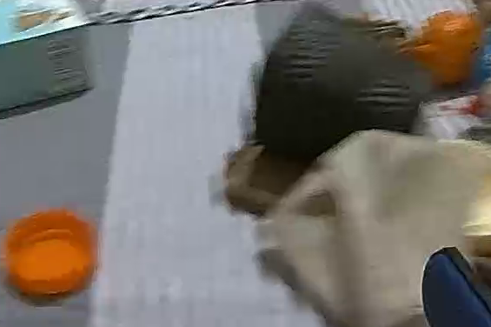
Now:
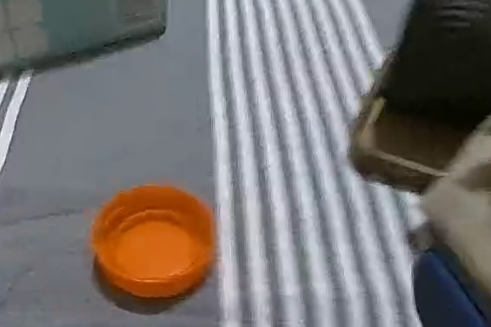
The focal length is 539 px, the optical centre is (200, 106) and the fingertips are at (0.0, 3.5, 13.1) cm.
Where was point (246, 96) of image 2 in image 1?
[145, 141]
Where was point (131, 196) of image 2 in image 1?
[36, 219]
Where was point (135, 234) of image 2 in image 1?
[36, 247]
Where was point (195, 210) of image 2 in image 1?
[84, 231]
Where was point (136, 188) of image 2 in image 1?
[41, 212]
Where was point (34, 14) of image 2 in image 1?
out of view
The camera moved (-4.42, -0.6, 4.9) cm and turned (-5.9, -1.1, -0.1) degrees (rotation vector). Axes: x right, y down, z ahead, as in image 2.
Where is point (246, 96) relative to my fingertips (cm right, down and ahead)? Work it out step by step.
In image 1: (145, 141)
Lens distortion: small
With the camera's turn undone = (145, 141) rotated by (5.9, 1.1, 0.1) degrees = (156, 85)
Shift in x = 156 - 246 = -90 px
Pixels from centre = 156 - 200 = -44 px
Depth = (focal length × move right - pixels from centre × move ahead) / shift = (539 × (-4.42) - (-44) × 4.9) / (-90) = (-2382.38 - (-215.6)) / (-90) = -2166.78 / (-90) = 24.1 cm
Right of the camera = (x - centre x) × depth / focal length = (246 - 200) × 24.1 / 539 = 2.1 cm
Down from the camera = (y - centre y) × depth / focal length = (96 - 106) × 24.1 / 539 = -0.4 cm
Offset = (right, down, depth) - fingertips = (2.1, -0.4, 24.1) - (0.0, 3.5, 13.1) = (2.1, -3.9, 11.0) cm
Would closing now pinch that exact spot? no
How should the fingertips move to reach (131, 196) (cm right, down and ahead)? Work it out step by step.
In image 1: (36, 219)
Lens distortion: too large to triangulate
Depth ≈ 18.6 cm
Right of the camera = (x - centre x) × depth / focal length = (131 - 200) × 18.6 / 539 = -2.4 cm
Down from the camera = (y - centre y) × depth / focal length = (196 - 106) × 18.6 / 539 = 3.1 cm
Offset = (right, down, depth) - fingertips = (-2.4, 3.1, 18.6) - (0.0, 3.5, 13.1) = (-2.4, -0.4, 5.5) cm
Would closing now pinch that exact spot? no
